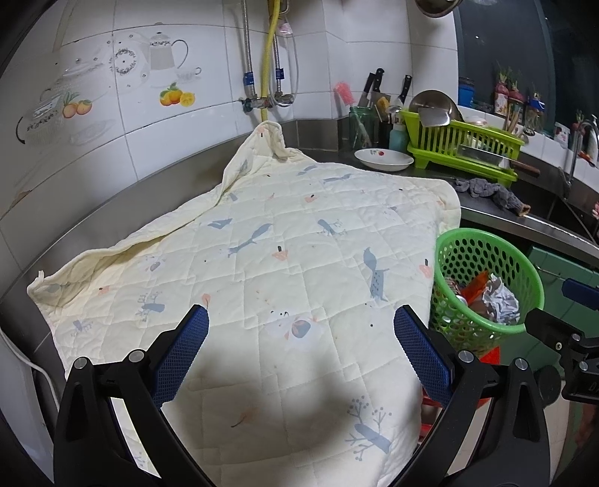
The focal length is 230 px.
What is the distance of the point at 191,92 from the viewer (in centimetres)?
42.4

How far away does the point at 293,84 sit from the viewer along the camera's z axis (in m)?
0.724

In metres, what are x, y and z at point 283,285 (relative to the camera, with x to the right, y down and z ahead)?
(-0.023, 0.055, 0.289)

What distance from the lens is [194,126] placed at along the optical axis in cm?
46.9

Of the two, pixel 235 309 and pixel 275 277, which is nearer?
pixel 235 309

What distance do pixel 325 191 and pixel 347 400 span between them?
1.356 ft

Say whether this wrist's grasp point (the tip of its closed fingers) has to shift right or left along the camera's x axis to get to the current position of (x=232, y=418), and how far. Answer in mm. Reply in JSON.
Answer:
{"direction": "left", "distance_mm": 62}

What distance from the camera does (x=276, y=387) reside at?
0.183 meters

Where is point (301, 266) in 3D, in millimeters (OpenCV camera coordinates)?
(1, 33, 314)

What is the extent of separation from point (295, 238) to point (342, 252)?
8.0 centimetres

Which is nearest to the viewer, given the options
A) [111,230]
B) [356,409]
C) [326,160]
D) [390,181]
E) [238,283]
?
[356,409]

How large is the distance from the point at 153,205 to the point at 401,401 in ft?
1.734

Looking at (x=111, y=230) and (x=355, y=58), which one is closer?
(x=111, y=230)

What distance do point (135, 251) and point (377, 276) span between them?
1.385ft

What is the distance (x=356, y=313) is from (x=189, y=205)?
0.408 m

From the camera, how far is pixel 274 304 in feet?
0.868

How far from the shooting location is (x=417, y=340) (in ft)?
0.272

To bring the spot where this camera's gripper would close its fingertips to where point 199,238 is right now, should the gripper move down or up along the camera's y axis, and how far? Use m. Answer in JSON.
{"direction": "up", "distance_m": 0.041}

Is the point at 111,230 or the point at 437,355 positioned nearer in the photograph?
the point at 437,355

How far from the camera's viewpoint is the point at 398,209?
0.417 m

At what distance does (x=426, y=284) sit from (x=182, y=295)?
1.079 ft

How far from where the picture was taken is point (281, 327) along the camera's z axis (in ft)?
0.782

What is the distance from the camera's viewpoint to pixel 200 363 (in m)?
0.202

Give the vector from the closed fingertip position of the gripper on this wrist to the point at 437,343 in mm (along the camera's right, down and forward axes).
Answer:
(54, 5, -57)

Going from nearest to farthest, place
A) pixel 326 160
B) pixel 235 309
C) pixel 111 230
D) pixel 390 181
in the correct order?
pixel 235 309 → pixel 111 230 → pixel 390 181 → pixel 326 160

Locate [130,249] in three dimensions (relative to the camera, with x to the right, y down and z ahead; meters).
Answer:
(-0.326, 0.014, 0.354)

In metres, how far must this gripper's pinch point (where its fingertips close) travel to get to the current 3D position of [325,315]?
0.129
